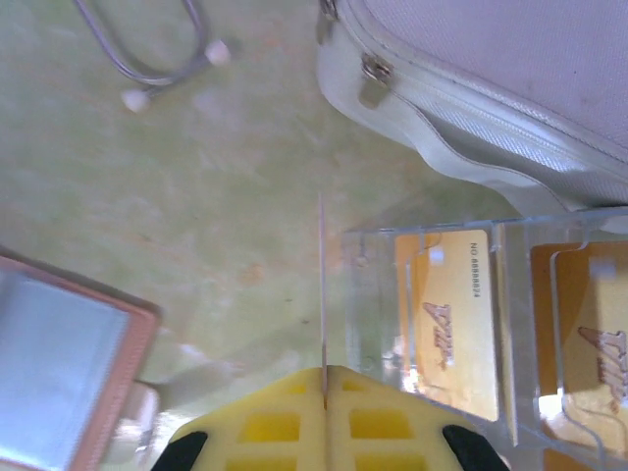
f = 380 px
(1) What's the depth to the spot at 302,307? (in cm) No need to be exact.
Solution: approximately 23 cm
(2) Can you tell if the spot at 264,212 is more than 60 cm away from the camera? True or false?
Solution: false
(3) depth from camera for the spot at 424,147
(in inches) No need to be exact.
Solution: approximately 8 in
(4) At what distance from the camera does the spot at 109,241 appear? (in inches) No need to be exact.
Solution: approximately 9 in
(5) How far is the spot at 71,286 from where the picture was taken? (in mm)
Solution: approximately 219 mm
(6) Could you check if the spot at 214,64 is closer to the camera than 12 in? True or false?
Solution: true
